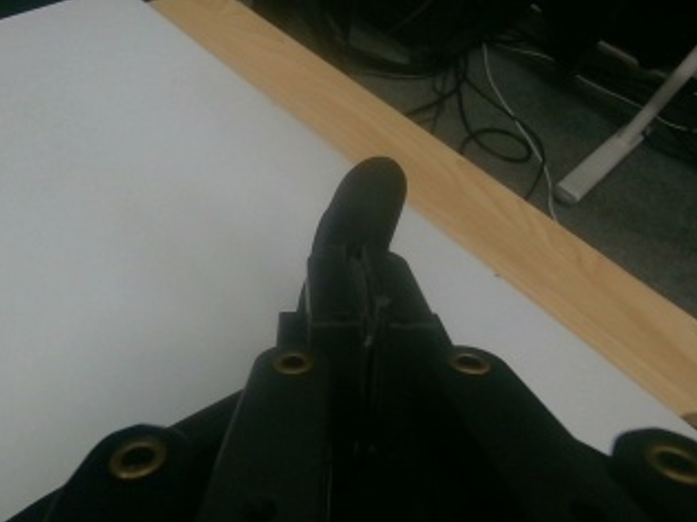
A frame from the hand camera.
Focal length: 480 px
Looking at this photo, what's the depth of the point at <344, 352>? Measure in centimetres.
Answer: roughly 8.0 centimetres
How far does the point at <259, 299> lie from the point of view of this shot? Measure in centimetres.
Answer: roughly 25.4 centimetres
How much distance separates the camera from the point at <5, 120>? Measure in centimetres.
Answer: roughly 29.4 centimetres
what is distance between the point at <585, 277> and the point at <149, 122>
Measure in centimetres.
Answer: roughly 31.7 centimetres
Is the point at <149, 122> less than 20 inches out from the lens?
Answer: yes
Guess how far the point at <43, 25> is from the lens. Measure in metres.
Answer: roughly 0.357 metres
